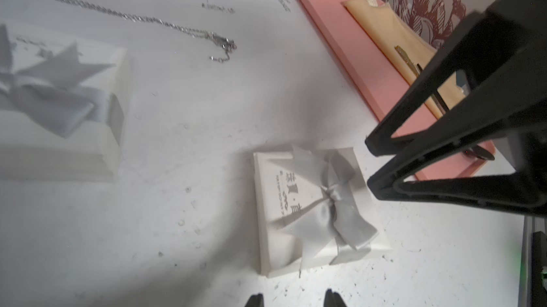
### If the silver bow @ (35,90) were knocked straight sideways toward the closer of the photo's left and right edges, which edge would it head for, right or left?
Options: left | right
left

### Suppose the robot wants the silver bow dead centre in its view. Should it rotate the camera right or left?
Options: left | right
left

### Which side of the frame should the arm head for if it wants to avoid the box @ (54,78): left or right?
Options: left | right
right

